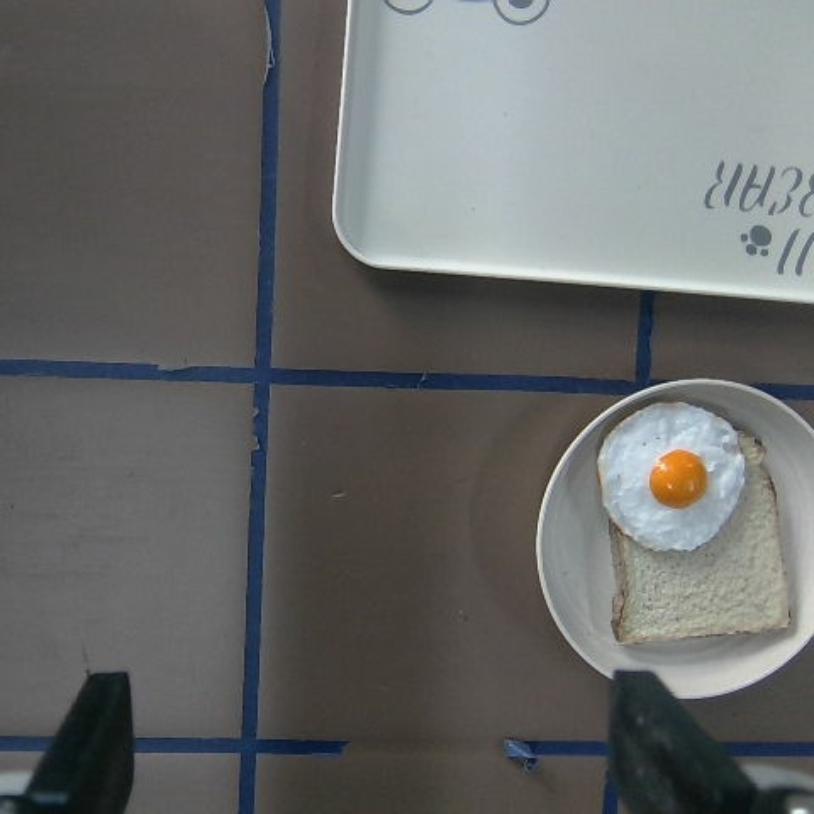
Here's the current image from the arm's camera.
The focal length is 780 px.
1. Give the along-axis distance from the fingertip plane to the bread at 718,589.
12.8 inches
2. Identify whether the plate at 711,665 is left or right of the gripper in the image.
right
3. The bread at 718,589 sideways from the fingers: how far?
9.8 inches to the right
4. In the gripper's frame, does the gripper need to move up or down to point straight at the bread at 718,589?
down
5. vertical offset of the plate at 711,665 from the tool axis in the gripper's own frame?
5.6 inches down
